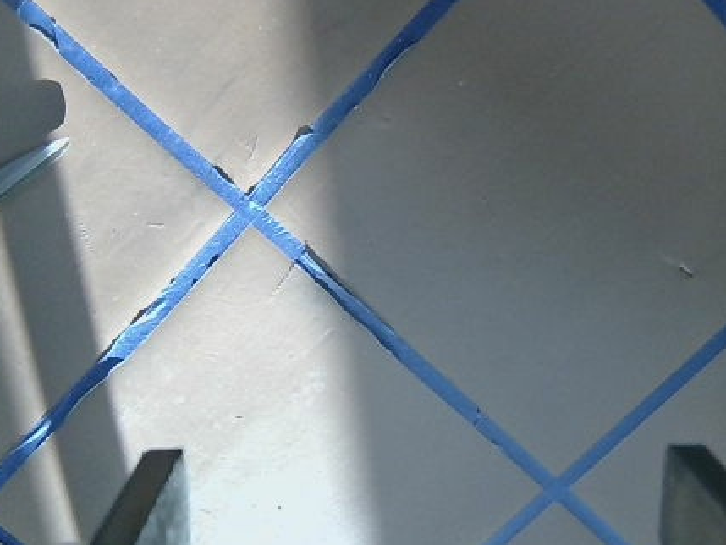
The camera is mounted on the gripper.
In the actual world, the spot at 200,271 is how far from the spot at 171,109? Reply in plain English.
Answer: The actual distance between the spot at 200,271 and the spot at 171,109 is close to 0.084 meters.
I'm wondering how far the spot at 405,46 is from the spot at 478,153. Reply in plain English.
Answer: The Euclidean distance from the spot at 478,153 to the spot at 405,46 measures 0.064 meters.
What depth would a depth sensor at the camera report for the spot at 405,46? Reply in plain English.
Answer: The camera is separated from the spot at 405,46 by 0.387 meters.
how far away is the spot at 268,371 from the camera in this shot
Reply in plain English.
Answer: The camera sees the spot at 268,371 at a depth of 0.426 meters.
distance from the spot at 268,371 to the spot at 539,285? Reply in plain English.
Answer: The distance separating the spot at 268,371 and the spot at 539,285 is roughly 0.152 meters.
